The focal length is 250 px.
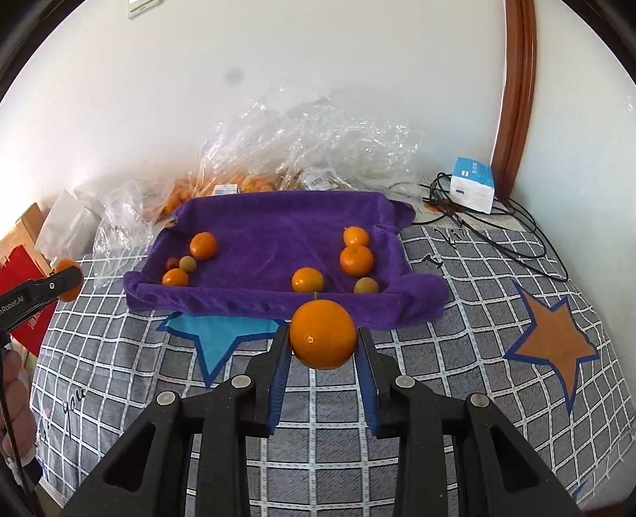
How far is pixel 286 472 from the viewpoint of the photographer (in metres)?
0.15

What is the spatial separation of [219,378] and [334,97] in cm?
49.9

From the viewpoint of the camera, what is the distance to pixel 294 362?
225 mm

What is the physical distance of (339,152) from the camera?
17.08 inches

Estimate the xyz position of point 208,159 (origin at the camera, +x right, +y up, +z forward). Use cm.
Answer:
(-21.8, 19.9, 43.9)

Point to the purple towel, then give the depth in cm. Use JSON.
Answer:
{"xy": [277, 221], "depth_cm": 38.6}

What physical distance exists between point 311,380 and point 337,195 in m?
0.27

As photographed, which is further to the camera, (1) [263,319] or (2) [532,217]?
(2) [532,217]

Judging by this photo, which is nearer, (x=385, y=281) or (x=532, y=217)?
(x=385, y=281)

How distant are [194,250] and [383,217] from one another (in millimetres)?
265

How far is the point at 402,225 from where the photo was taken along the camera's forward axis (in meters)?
0.36

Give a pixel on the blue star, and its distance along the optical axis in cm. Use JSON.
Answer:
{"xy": [214, 335], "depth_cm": 25.3}

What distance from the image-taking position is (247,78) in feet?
1.26

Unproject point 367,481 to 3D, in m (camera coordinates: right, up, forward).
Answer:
(0.038, -0.176, 0.138)

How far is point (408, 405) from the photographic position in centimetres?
6.3

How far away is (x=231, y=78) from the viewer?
379 mm

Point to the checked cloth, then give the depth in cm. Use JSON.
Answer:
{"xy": [461, 311], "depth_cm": 24.1}

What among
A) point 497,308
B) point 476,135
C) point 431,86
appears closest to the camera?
point 497,308

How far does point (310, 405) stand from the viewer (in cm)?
19.4

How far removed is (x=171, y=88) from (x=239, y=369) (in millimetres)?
542
